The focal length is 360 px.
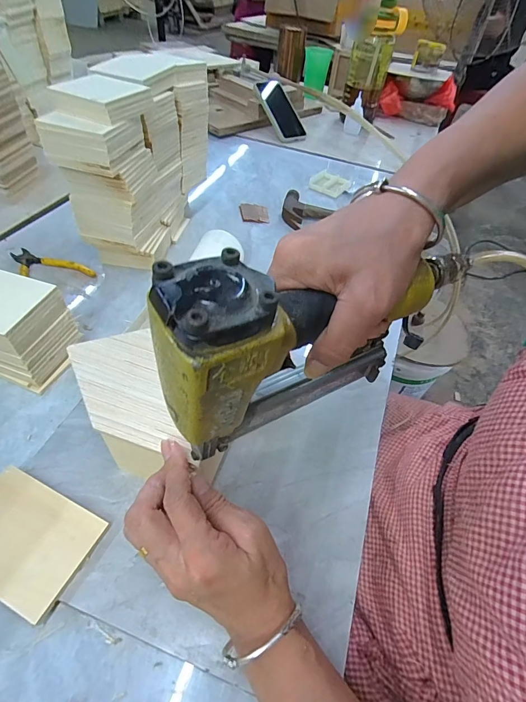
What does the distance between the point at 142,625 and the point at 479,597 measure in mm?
223

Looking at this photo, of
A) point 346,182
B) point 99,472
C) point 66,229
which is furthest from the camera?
point 346,182

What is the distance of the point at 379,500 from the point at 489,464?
15.7cm

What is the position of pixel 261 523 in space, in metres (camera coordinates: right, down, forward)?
(-0.001, 0.114, 0.239)

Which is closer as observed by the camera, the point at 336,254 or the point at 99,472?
the point at 336,254

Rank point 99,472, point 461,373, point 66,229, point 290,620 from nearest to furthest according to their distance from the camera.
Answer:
point 290,620 < point 99,472 < point 66,229 < point 461,373

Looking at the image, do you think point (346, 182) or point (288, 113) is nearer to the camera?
point (346, 182)

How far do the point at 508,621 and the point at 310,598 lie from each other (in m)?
0.147

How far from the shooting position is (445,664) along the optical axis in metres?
0.255

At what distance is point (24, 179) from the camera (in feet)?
2.046

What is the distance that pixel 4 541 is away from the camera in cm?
27.9

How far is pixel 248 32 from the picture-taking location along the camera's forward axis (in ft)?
5.730

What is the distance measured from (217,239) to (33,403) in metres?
0.292

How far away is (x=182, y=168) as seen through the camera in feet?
1.801

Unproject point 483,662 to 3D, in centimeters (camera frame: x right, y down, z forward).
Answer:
(11.2, 15.8, 18.5)

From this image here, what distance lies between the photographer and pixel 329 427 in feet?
1.237

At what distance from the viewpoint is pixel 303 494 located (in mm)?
331

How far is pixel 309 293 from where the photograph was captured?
189mm

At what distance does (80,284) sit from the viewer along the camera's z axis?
504 millimetres

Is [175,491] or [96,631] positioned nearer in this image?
[175,491]

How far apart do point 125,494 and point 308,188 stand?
0.670m

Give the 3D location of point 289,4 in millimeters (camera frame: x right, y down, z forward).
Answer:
(115, -1529, 1603)

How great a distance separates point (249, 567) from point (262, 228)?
0.539 m
